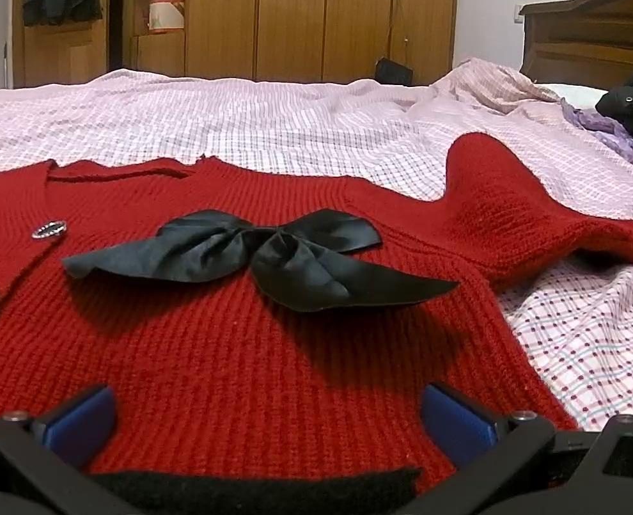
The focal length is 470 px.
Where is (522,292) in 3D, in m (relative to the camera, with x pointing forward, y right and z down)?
(0.207, 0.096, 0.015)

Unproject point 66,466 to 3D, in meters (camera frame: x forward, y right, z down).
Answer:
(0.066, -0.041, 0.035)

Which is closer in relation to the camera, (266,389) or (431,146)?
(266,389)

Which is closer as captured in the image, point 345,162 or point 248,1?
point 345,162

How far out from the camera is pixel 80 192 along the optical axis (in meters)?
0.318

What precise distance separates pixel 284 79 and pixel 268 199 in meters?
2.572

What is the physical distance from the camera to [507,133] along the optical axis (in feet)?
2.193

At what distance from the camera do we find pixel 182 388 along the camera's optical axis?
142 millimetres

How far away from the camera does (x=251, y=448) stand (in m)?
0.122

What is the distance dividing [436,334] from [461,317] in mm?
14

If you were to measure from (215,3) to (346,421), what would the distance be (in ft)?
9.274

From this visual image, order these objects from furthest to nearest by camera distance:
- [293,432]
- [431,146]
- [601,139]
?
[601,139] > [431,146] > [293,432]

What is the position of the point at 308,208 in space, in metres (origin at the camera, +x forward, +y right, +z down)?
(0.295, -0.005, -0.030)

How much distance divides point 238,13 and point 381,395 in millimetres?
2791

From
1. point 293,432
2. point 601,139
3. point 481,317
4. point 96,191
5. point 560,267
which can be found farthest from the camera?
point 601,139

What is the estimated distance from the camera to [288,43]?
2.589m

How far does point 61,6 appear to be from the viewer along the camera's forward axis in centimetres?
239.2

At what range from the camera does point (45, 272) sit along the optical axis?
0.197m

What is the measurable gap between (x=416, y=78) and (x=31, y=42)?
269.0cm

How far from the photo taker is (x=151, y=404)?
0.135 metres

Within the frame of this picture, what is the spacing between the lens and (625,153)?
0.660m

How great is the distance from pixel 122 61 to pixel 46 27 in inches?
25.65

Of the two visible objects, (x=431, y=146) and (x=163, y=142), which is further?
(x=431, y=146)
